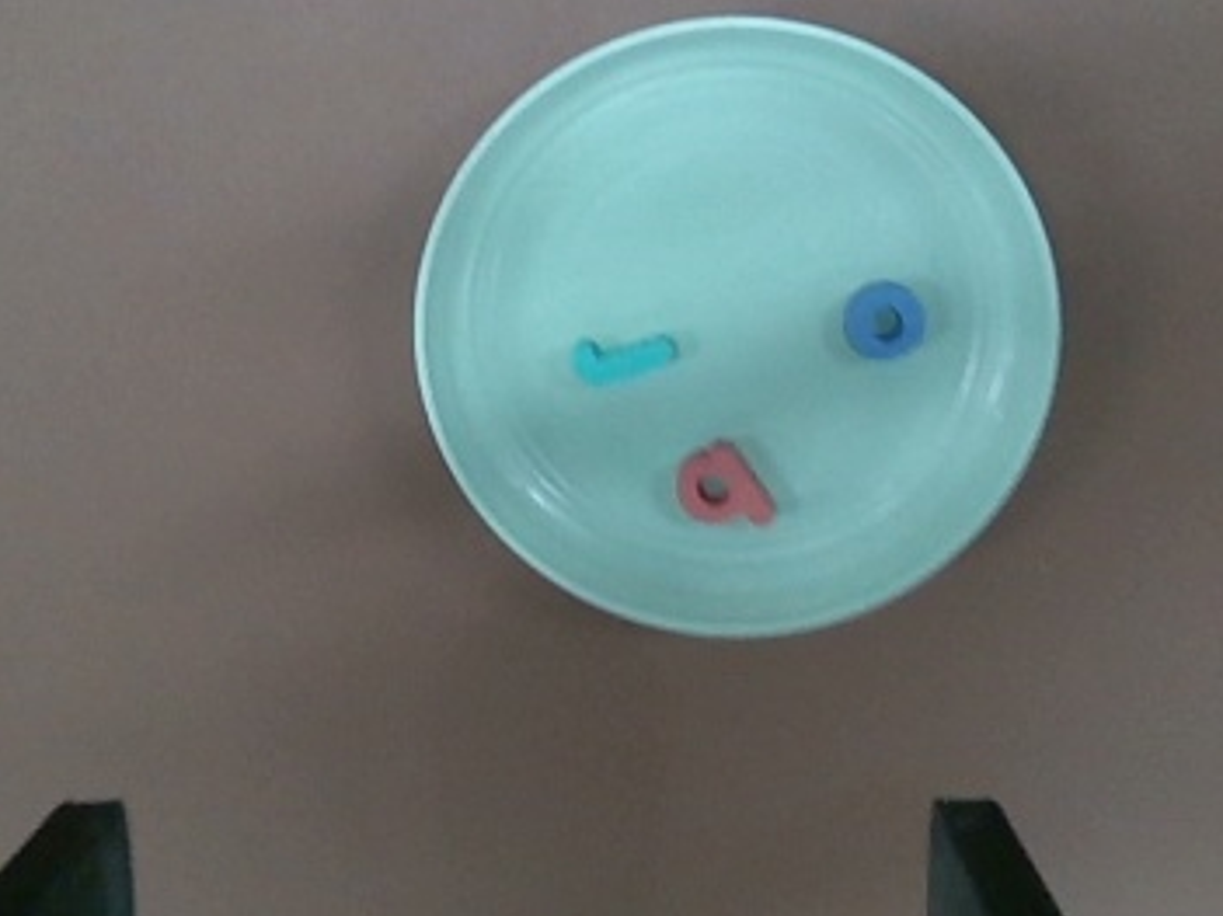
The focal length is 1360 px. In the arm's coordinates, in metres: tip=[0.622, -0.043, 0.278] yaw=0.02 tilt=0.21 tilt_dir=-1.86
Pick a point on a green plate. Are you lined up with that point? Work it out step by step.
Green plate: at (653, 249)
Spot straight below the gripper: (644, 265)
Error right in the picture: about 0.003 m
Error up in the picture: about 0.005 m
Picture right, in the arm's axes = (cos(yaw), sin(yaw)) = (cos(0.02), sin(0.02)) = (1.000, 0.020)
Picture up, in the arm's axes = (-sin(yaw), cos(yaw)) = (-0.020, 1.000)
Move = error right * picture right + error up * picture up = 0.003 * (1.000, 0.020) + 0.005 * (-0.020, 1.000) = (0.003, 0.005) m
Goal = tip + move = (0.622, -0.043) + (0.003, 0.005) = (0.625, -0.038) m
Length of the move = sqrt(0.003^2 + 0.005^2) = 0.006 m
Lined up (within 0.02 m)? 0.006 < 0.02, so yes
